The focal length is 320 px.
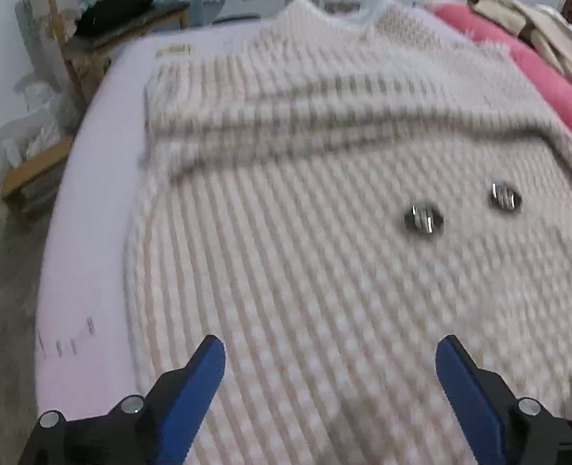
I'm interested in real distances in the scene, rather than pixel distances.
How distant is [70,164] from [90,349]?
0.180 m

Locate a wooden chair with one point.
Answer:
(55, 15)

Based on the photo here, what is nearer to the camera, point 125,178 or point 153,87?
point 125,178

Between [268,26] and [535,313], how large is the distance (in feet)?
1.247

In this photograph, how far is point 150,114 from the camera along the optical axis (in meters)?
0.243

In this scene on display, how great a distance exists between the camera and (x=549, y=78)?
0.999 ft

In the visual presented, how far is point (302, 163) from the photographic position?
21.2cm

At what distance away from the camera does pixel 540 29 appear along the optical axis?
340 millimetres

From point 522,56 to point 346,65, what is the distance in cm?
34.1

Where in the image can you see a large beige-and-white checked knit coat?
[326,169]

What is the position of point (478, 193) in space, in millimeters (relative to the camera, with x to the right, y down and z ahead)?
(131, -29, 191)

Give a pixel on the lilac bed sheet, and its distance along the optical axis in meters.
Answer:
(87,232), 0.195 meters

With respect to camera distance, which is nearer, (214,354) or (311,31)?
(214,354)

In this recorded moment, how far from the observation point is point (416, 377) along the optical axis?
12.6cm

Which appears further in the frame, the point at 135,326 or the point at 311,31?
the point at 311,31

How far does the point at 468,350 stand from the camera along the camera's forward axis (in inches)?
4.87

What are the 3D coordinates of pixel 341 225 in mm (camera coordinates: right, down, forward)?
(32, -4, 183)

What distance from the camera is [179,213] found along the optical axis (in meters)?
0.192

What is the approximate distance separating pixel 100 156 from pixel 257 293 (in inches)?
7.71

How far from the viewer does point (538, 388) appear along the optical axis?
0.105 metres
